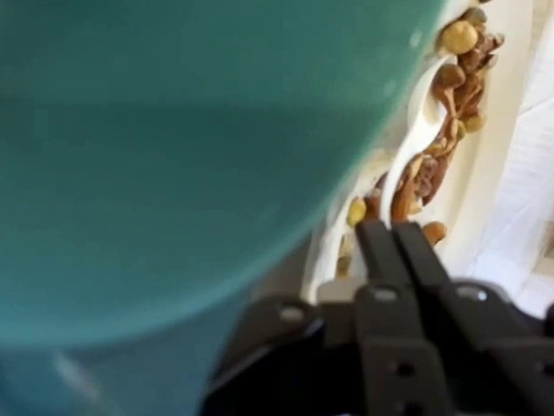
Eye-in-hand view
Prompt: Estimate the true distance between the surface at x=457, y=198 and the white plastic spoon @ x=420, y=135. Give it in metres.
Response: 0.074 m

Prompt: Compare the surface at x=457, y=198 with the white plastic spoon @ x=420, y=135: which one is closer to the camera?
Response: the white plastic spoon @ x=420, y=135

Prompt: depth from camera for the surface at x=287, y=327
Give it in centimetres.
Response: 11.6 cm

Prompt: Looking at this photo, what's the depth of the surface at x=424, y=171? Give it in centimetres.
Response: 28.6 cm

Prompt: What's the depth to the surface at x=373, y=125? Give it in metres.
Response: 0.089 m

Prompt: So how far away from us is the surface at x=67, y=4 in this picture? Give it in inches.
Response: 3.8 in

